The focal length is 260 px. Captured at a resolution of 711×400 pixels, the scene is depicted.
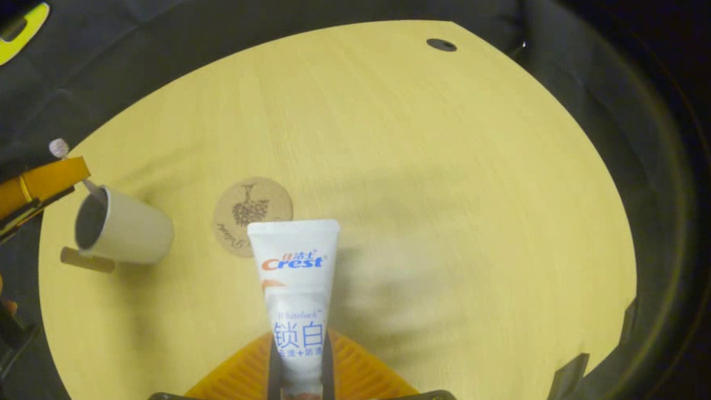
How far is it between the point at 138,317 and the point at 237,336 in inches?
5.91

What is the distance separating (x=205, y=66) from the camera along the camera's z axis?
398 mm

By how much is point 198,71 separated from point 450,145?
1.598ft

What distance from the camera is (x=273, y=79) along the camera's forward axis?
1.133 ft

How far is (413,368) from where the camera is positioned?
0.183m

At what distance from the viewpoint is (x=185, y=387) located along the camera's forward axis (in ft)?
0.536

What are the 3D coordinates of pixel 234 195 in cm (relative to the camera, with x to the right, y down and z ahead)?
(-13.0, -0.8, 25.7)

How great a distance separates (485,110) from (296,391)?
384 mm

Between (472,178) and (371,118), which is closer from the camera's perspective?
(472,178)

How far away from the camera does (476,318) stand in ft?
0.656

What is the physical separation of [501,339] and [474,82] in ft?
1.230

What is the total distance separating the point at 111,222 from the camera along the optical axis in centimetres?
15.0

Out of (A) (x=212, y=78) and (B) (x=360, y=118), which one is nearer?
(B) (x=360, y=118)

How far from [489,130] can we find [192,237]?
1.261 feet

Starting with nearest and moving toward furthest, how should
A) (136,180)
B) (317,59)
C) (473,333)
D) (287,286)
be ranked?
(287,286), (473,333), (136,180), (317,59)

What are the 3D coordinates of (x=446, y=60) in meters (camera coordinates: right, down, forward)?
(0.164, -0.262, 0.348)

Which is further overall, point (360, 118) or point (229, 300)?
point (360, 118)

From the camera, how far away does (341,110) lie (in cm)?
30.4

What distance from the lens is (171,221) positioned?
0.249 m

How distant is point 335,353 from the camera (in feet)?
0.353

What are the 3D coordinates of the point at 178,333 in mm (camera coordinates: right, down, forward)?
(-186, 163, 193)

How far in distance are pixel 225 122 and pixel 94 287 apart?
0.352 metres

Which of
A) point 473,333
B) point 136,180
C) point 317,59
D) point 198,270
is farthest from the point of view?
point 317,59
